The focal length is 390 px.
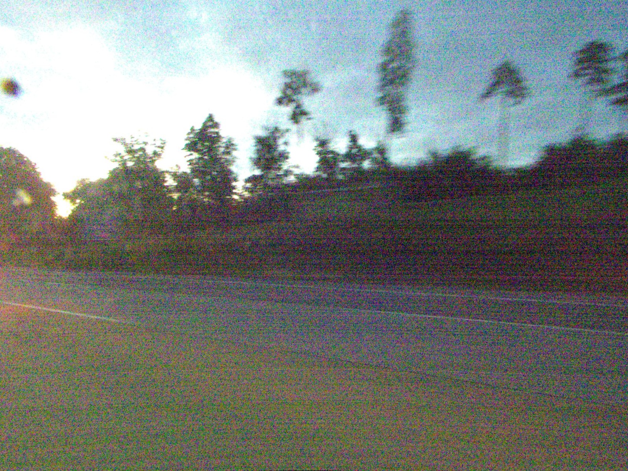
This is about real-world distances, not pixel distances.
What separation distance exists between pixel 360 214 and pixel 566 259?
10922mm

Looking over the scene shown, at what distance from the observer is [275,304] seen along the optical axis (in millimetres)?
9874

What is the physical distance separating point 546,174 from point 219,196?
53.6m

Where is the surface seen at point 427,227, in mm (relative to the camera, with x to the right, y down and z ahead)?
(5991, -386, 20649)

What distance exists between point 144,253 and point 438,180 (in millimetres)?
37205

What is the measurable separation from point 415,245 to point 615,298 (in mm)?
8893

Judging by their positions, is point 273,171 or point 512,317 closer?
point 512,317

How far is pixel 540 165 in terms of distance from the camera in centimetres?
4816

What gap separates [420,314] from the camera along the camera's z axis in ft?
27.9

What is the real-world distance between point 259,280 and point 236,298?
587cm

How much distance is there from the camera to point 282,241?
77.5 feet

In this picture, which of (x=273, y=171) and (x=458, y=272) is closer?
(x=458, y=272)

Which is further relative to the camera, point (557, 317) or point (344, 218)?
point (344, 218)

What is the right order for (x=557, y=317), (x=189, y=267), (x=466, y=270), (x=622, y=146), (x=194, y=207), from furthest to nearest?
(x=194, y=207)
(x=622, y=146)
(x=189, y=267)
(x=466, y=270)
(x=557, y=317)

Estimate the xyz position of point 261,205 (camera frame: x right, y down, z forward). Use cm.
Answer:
(-881, -478, 6468)

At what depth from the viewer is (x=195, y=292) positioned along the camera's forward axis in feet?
40.3

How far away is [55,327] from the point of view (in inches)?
267

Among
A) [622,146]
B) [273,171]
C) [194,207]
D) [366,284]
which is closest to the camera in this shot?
[366,284]

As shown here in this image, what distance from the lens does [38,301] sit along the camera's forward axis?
32.3 ft

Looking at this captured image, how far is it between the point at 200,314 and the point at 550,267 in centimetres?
1383

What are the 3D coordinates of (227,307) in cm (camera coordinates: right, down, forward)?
(-213, 168, 931)

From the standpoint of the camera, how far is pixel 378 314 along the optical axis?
28.1 ft

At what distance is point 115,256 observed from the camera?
3077 centimetres
